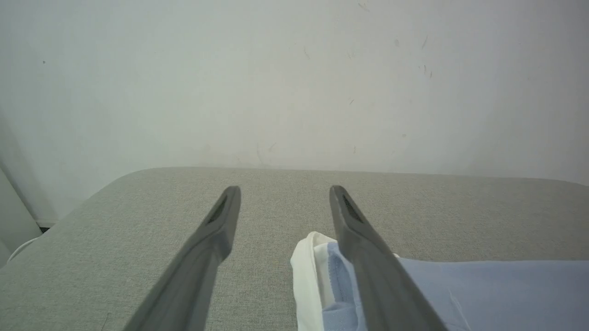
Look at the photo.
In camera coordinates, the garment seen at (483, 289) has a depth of 21.9 cm.
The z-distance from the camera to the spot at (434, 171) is 65.2 cm.
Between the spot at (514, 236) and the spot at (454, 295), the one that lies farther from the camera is the spot at (514, 236).
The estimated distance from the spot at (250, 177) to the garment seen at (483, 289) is 36.6 cm.
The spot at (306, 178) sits 43.1 cm from the camera.
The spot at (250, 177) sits 43.1 cm from the camera.
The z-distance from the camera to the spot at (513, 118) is 57.6 cm.
